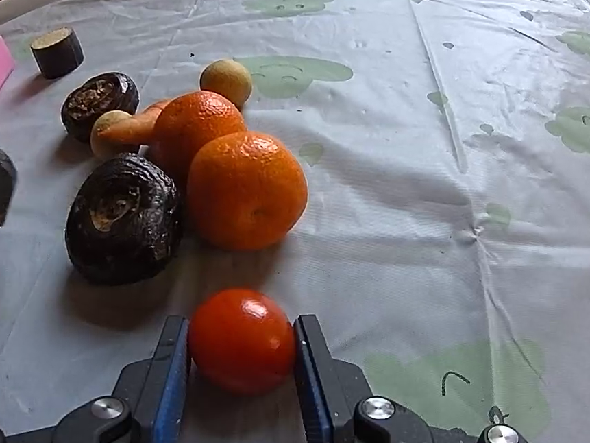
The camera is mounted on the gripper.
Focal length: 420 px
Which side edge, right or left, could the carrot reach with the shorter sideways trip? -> left
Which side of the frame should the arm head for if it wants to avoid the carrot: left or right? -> right
